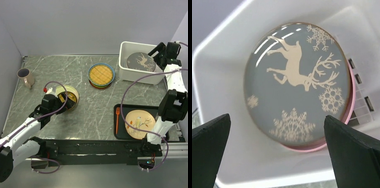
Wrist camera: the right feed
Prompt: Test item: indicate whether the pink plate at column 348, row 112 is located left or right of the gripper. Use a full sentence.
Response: To center on the pink plate at column 348, row 112, the arm must translate right.

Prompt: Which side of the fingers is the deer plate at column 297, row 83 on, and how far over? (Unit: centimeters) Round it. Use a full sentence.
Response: The left/right gap between the gripper fingers and the deer plate at column 297, row 83 measures 3 centimeters to the right.

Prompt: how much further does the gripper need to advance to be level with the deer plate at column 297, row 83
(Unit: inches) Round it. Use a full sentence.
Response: The remaining forward travel before the fingers are even with the deer plate at column 297, row 83 is 5 inches.

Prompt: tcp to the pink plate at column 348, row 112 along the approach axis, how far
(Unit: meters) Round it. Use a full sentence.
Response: Ignoring sideways offset, the pink plate at column 348, row 112 is ahead of the fingertips along the approach axis by 0.06 meters.

